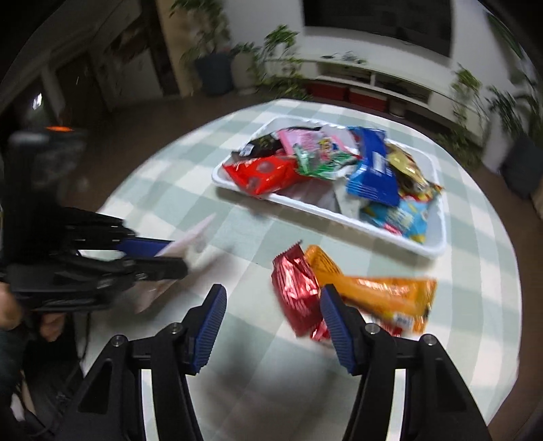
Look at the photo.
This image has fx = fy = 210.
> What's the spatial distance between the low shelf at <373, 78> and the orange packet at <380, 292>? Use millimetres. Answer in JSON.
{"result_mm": 1796}
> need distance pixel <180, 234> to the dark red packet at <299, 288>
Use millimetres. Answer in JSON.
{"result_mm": 151}
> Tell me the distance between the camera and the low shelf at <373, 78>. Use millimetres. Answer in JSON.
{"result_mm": 1157}
